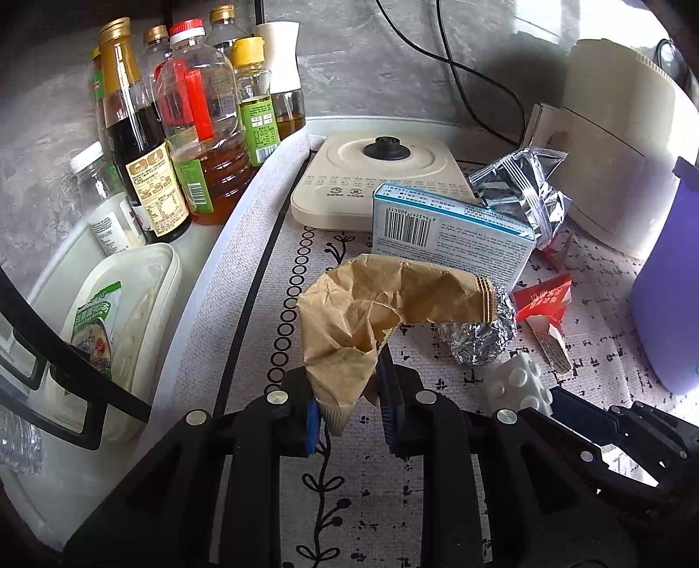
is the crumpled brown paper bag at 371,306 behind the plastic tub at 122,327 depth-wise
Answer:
no
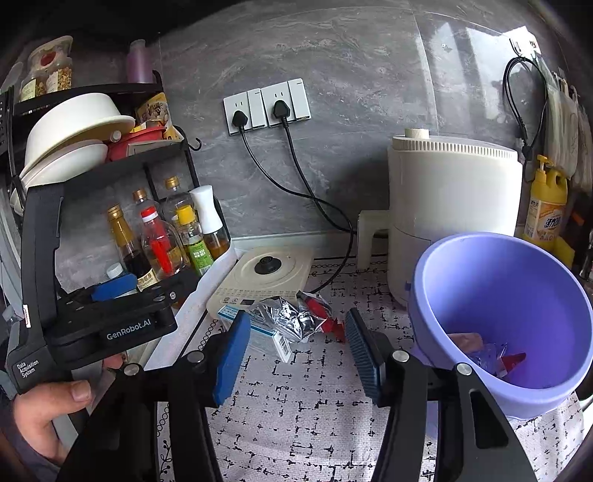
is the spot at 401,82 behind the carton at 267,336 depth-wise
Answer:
yes
